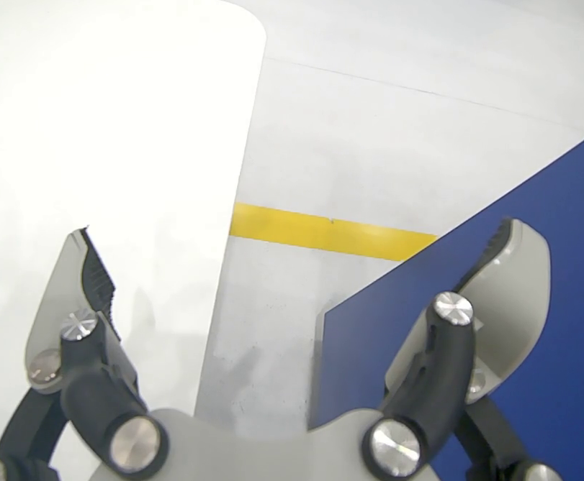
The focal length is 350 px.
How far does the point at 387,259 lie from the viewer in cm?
99.8

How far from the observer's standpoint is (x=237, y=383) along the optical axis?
804 millimetres

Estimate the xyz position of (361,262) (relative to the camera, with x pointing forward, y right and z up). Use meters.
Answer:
(0.983, 0.190, -0.058)

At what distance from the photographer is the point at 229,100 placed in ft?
0.907

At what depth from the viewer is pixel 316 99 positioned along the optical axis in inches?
45.56

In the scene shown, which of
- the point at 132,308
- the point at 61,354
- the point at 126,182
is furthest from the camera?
the point at 126,182

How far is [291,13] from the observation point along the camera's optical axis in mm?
1322

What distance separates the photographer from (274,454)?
0.061m

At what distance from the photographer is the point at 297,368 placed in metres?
0.840

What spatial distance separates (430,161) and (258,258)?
2.211 feet

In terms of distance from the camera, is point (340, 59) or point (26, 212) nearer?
point (26, 212)

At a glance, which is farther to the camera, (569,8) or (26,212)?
(569,8)

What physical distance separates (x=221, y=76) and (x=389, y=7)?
1.612 metres

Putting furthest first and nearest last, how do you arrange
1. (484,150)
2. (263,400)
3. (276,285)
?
(484,150) → (276,285) → (263,400)

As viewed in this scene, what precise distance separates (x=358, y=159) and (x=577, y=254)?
0.912 metres

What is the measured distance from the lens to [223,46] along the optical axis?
0.302 metres

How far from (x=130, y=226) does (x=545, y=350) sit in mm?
277

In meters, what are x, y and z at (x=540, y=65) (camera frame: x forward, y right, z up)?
(1.552, 1.189, 0.835)

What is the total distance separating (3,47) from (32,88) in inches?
2.19

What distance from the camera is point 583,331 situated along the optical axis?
20.2cm

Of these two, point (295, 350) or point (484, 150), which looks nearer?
point (295, 350)

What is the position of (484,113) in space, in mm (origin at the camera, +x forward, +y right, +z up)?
(1310, 753, 495)

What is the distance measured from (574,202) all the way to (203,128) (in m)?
0.270
